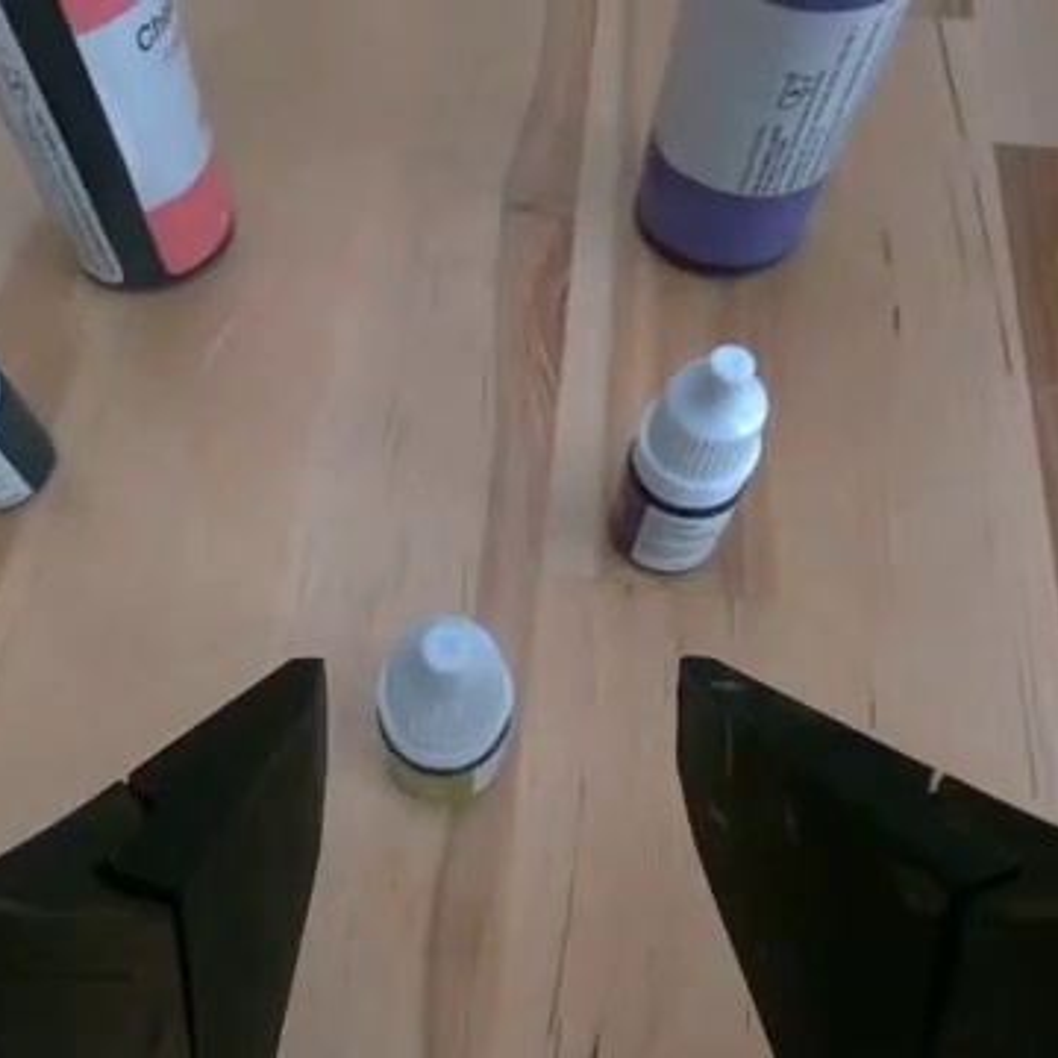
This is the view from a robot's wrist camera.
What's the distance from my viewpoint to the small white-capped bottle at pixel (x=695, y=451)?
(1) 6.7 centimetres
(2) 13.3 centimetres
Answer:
2
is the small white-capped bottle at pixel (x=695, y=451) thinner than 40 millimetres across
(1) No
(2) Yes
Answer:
2
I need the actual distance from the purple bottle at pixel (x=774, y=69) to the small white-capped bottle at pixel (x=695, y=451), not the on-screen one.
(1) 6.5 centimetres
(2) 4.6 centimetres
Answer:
1
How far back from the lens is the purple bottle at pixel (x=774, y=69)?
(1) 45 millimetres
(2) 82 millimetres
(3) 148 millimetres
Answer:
3
